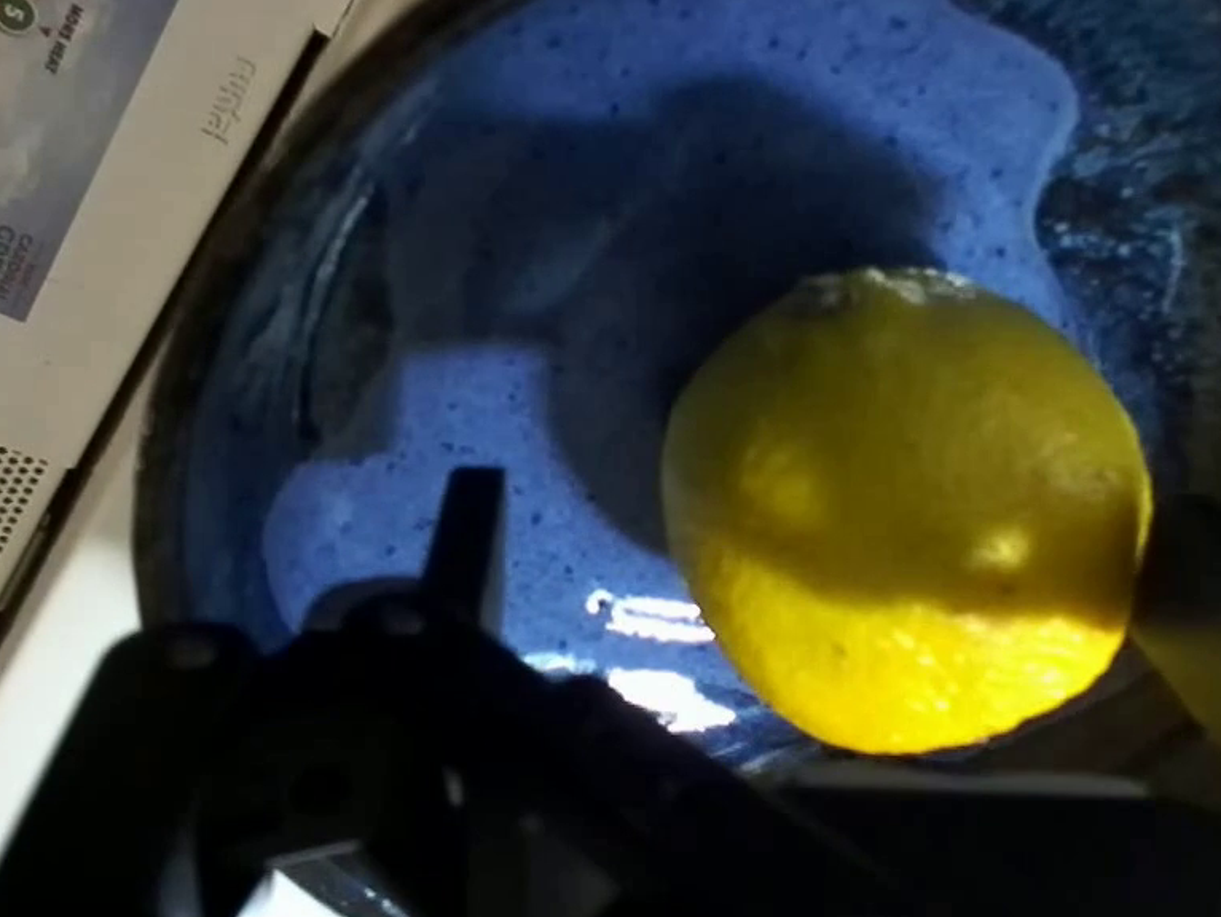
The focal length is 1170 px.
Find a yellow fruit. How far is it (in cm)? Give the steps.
Location: (907, 509)
Edges: (791, 292), (1029, 719)
Size in pixels = √((1029 - 791)² + (719 - 292)²) = 489 px
Real size ≈ 6.6 cm
Depth = focal length × real size / size in pixels = 1170 × 6.6 / 489 = 15.8 cm
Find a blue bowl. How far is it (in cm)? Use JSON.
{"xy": [622, 45], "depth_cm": 15.4}
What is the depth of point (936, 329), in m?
0.154
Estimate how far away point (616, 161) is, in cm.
16.9
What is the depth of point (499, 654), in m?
0.110
